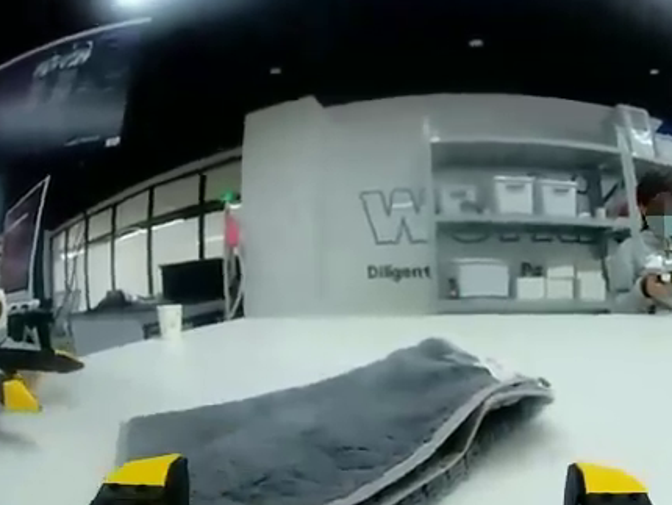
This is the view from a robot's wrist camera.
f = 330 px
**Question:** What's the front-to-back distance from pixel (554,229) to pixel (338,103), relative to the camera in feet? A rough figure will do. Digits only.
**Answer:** 2

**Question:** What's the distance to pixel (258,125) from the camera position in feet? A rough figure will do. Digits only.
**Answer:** 10

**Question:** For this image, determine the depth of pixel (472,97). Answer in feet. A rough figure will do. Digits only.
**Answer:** 9

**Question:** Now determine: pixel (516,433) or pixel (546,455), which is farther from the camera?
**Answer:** pixel (516,433)

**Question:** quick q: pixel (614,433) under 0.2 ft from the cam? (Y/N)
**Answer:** N

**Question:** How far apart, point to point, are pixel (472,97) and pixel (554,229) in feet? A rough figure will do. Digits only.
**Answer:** 5

